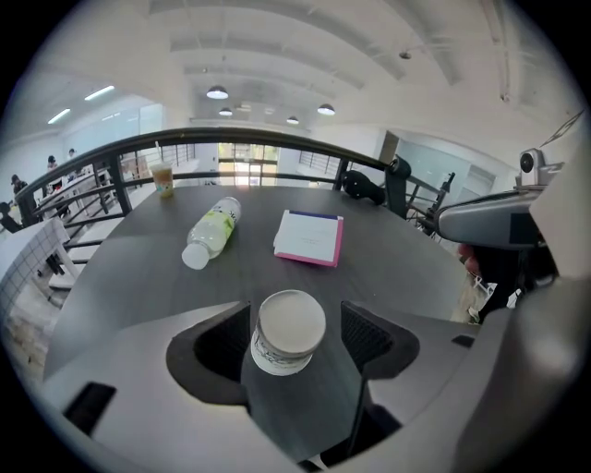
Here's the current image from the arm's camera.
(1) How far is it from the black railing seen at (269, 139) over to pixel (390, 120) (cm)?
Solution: 450.0 cm
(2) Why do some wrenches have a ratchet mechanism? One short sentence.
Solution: It lets you keep turning a fastener without lifting the wrench off and repositioning it.
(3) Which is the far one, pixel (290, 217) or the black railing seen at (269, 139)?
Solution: the black railing seen at (269, 139)
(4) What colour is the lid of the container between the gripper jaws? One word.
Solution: White
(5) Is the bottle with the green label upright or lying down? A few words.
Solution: Lying on its side
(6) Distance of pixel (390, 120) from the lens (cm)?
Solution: 287.9 cm
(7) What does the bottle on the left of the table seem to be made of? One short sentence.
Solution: It looks like it's made of clear plastic.
